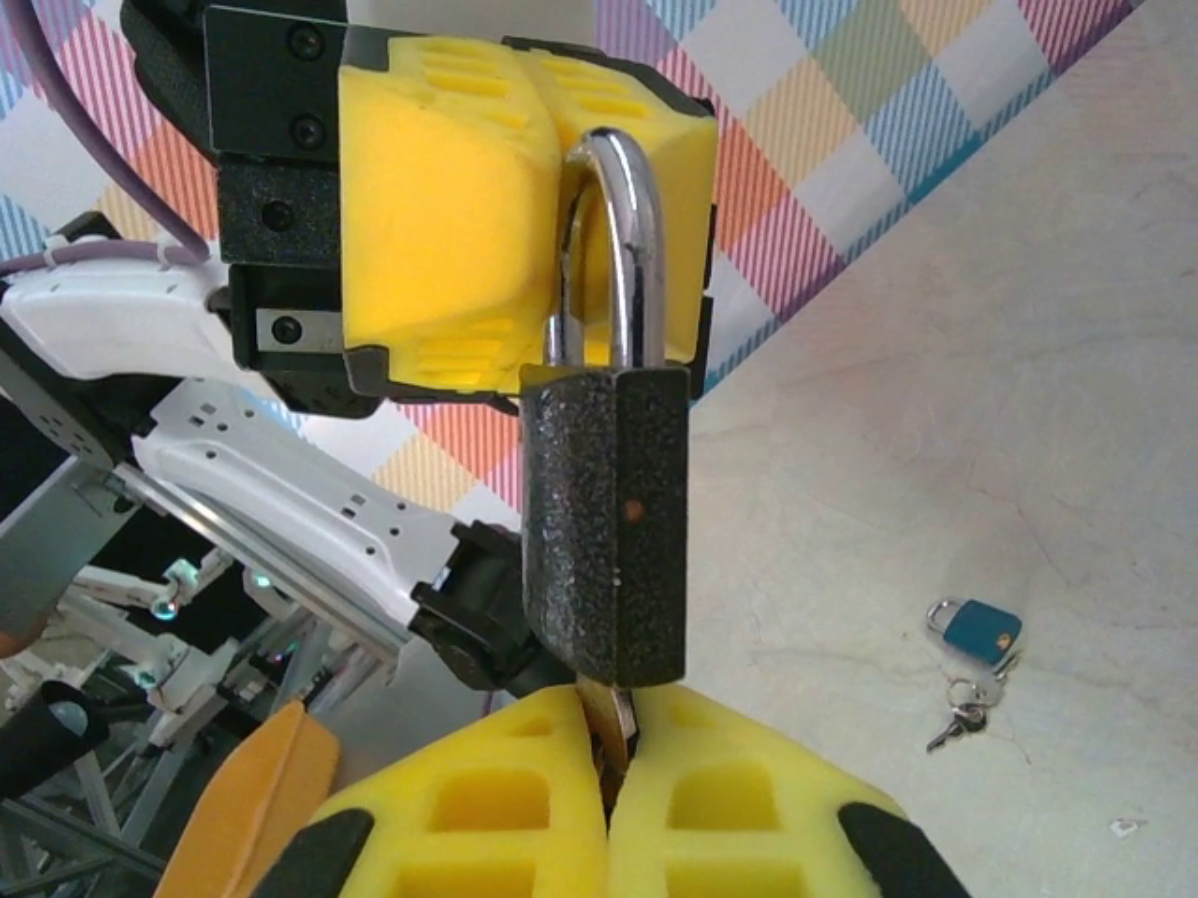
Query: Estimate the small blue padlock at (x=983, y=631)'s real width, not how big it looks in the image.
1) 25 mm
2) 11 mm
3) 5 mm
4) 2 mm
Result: 1
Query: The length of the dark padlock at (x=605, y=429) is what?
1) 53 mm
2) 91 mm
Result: 1
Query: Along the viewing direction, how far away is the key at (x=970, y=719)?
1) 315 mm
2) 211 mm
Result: 1
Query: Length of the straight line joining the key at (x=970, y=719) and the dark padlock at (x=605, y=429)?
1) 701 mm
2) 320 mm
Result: 2
